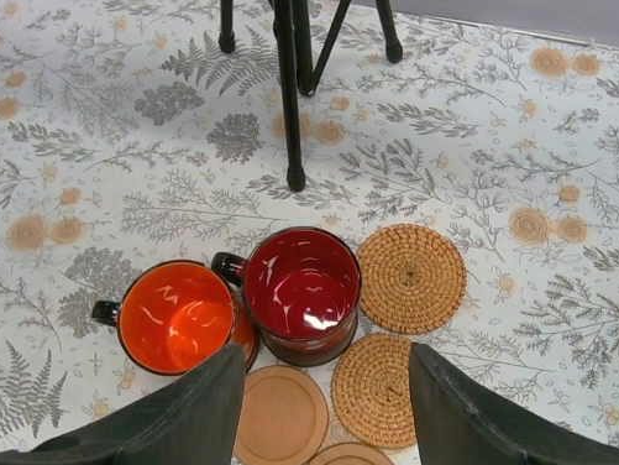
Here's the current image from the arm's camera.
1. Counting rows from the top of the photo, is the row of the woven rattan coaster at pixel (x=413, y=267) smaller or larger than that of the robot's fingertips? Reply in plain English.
The row number is smaller for the woven rattan coaster at pixel (x=413, y=267).
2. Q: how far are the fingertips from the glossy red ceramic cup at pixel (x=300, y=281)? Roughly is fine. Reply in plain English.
The fingertips are 29 centimetres from the glossy red ceramic cup at pixel (x=300, y=281).
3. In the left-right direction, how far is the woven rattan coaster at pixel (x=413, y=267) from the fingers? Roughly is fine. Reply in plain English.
I'd say 8 centimetres to the right.
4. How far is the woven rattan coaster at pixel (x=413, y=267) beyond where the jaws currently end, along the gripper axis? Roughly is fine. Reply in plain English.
That'd be 23 centimetres.
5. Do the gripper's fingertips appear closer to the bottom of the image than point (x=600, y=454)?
No.
